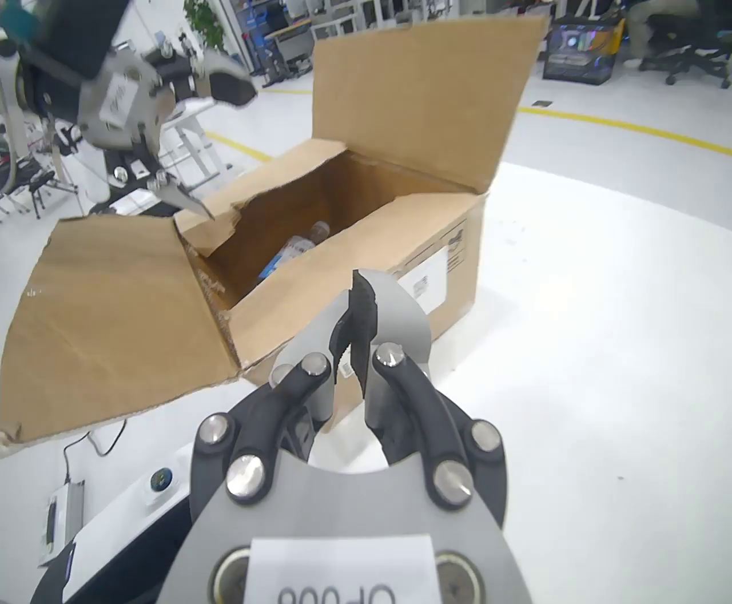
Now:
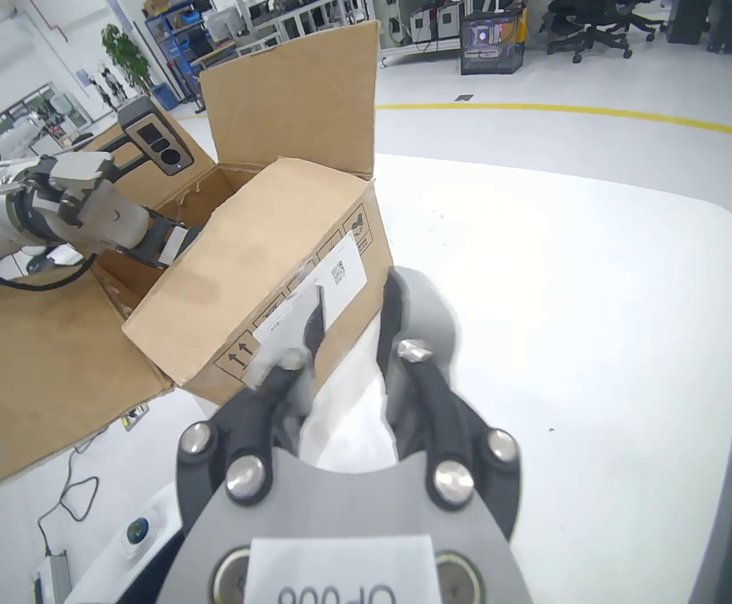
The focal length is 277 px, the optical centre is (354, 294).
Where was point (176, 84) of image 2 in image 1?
[248, 56]
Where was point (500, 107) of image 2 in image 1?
[580, 119]
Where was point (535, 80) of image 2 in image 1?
[622, 96]
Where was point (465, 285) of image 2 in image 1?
[543, 308]
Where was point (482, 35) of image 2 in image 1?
[572, 41]
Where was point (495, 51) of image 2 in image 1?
[583, 59]
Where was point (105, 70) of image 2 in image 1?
[182, 34]
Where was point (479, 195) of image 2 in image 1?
[568, 212]
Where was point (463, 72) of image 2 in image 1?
[545, 76]
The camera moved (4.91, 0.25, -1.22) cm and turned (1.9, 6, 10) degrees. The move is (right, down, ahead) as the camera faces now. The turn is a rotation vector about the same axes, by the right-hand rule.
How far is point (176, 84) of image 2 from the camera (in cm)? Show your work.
Match in image 1: (248, 56)
Lens distortion: too large to triangulate
Depth ≈ 469.4 cm
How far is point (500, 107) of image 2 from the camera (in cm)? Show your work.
Match in image 1: (580, 119)
Lens distortion: too large to triangulate
Depth ≈ 182.7 cm
